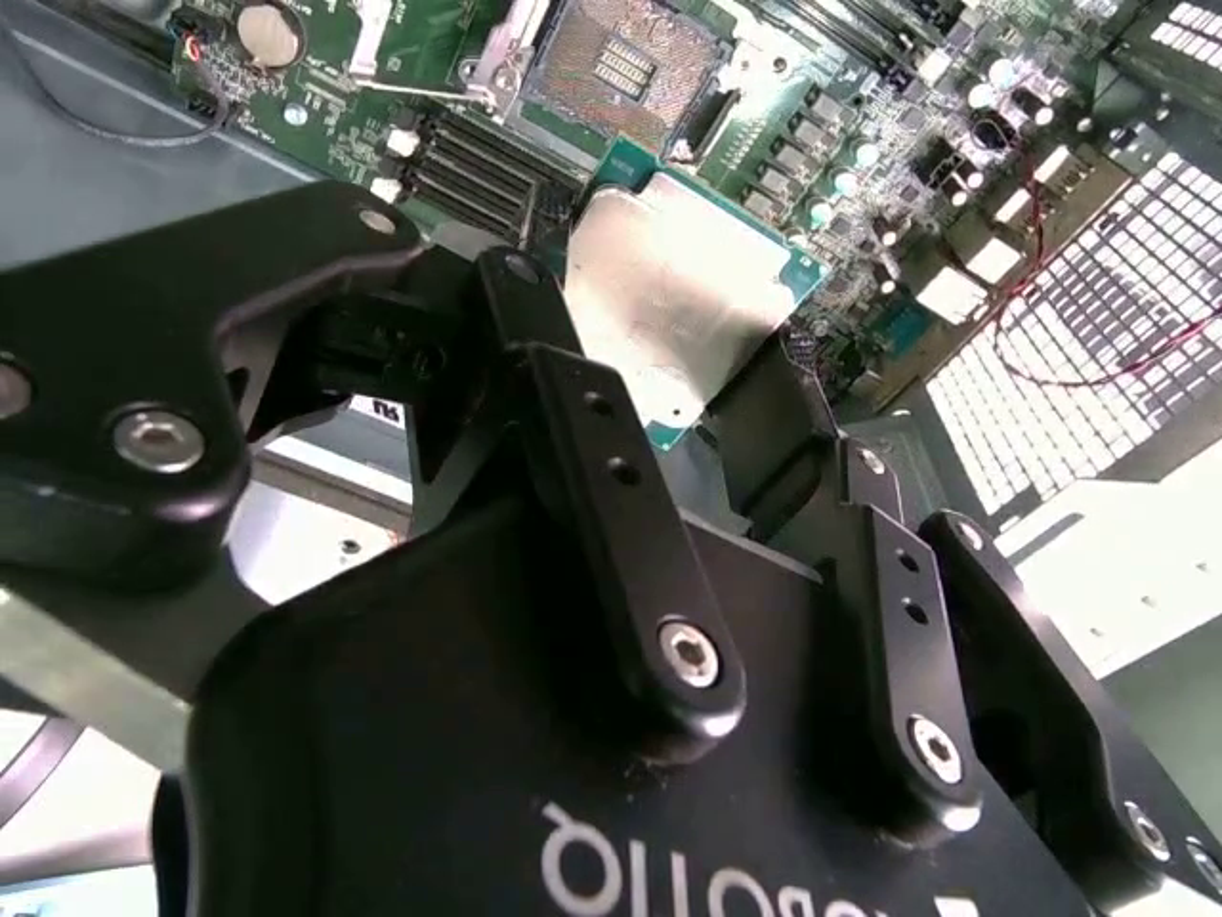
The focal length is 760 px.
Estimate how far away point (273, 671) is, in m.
0.059
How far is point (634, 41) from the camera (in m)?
0.263
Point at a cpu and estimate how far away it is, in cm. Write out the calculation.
Position in the image: (669, 308)
Edges: (583, 211), (746, 359)
Apparent size = √((746 - 583)² + (359 - 211)²) = 220 px
Actual size ≈ 4.4 cm
Depth = focal length × actual size / apparent size = 760 × 4.4 / 220 = 15.2 cm
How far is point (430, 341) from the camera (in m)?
0.109
